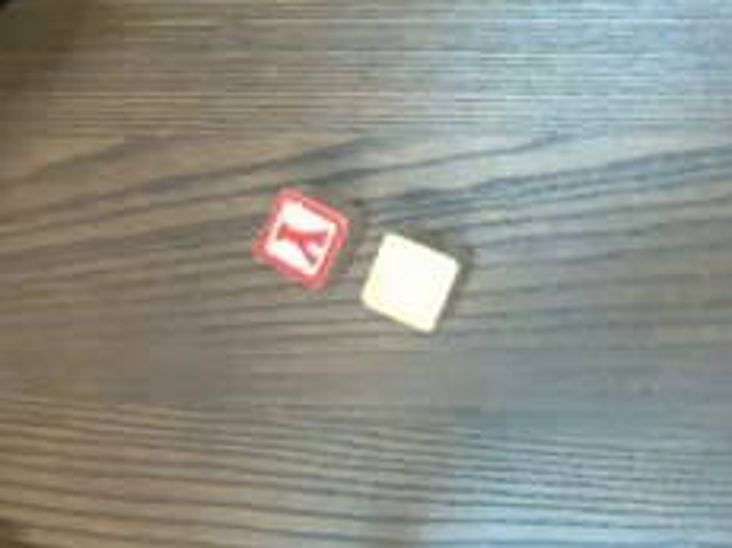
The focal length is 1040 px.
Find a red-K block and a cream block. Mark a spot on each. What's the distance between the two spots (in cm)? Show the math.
Red-K block: pixel (303, 237), depth ≈ 40.6 cm
Cream block: pixel (405, 285), depth ≈ 39.2 cm
Difference in the image plane ≈ 4.2 cm
Depth difference = 40.6 - 39.2 = 1.4 cm
Distance = sqrt(difference in the image plane^2 + depth difference^2) = sqrt(4.2^2 + 1.4^2) = 4.4 cm
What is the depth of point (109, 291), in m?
0.467
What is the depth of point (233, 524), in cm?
45.9
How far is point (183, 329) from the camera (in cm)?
45.7
